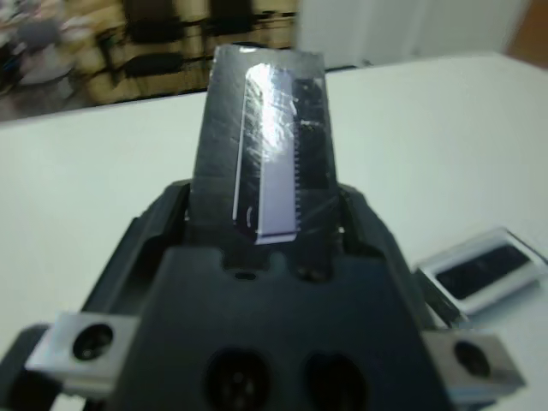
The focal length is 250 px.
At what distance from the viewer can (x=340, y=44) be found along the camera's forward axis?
2.607 meters

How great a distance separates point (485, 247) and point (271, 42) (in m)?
2.889

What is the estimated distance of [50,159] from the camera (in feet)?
1.337

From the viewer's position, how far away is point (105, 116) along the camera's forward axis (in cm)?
52.0

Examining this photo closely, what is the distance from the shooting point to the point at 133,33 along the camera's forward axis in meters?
2.018

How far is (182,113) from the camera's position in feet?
1.690

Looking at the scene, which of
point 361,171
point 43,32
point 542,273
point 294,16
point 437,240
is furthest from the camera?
point 294,16

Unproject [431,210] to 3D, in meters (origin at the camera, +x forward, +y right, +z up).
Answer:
(0.287, 0.197, -0.004)

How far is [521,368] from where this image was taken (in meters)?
0.166

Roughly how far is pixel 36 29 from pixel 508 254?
2936mm

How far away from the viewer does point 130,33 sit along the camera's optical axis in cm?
201.1

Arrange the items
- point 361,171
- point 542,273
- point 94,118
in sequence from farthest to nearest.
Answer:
point 94,118, point 361,171, point 542,273

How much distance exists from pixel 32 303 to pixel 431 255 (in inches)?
14.90

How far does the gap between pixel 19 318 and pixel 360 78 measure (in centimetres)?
73.0

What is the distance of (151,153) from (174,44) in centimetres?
227.3

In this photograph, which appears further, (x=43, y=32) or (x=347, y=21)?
(x=347, y=21)

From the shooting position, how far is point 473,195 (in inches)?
11.77

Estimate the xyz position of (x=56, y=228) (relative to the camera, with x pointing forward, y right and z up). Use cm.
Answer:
(29.8, -24.0, -2.6)

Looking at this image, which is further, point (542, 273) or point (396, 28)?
point (396, 28)

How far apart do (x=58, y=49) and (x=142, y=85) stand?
661mm

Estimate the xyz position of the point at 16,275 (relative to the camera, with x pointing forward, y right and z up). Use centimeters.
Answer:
(25.4, -24.9, -7.1)

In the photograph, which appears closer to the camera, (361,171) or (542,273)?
(542,273)

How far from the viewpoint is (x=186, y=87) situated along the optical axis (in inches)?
93.21
